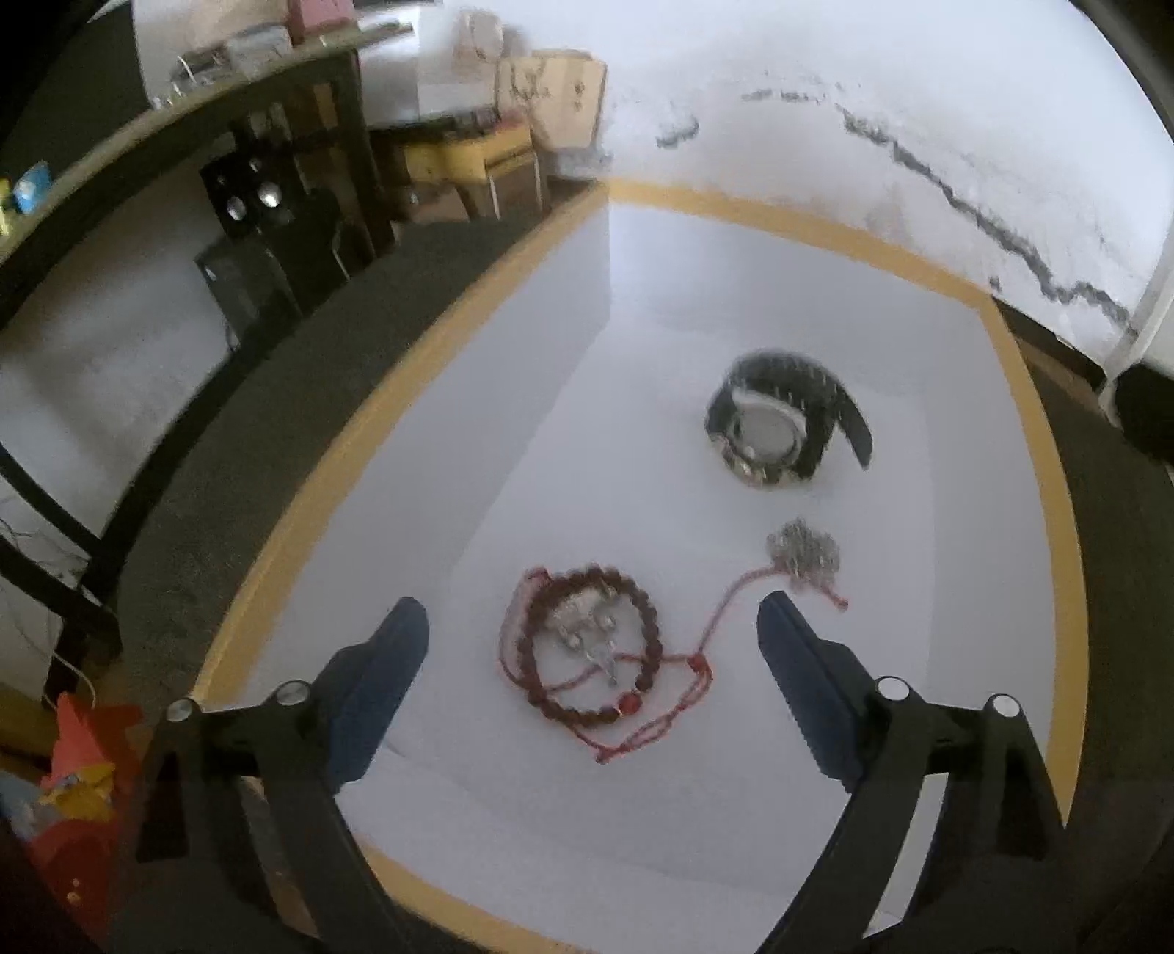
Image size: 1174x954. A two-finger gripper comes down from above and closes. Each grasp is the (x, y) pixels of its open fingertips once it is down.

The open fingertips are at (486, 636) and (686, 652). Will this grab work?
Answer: No

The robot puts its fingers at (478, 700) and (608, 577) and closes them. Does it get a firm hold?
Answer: No

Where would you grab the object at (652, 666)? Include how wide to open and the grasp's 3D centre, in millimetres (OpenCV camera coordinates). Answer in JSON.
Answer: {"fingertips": [[553, 738], [608, 561]], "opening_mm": 83, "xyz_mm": [-3, 73, 183]}

